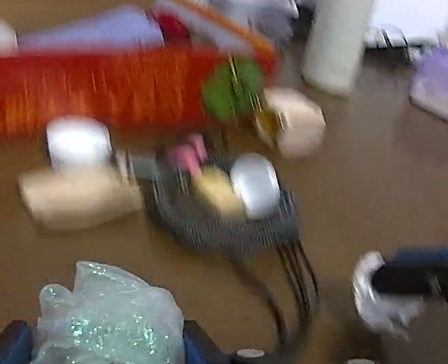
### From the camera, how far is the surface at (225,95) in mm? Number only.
396

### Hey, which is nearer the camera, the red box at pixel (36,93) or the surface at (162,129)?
red box at pixel (36,93)

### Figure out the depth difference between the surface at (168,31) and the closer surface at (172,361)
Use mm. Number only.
352

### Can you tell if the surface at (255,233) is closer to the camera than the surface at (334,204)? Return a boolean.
True

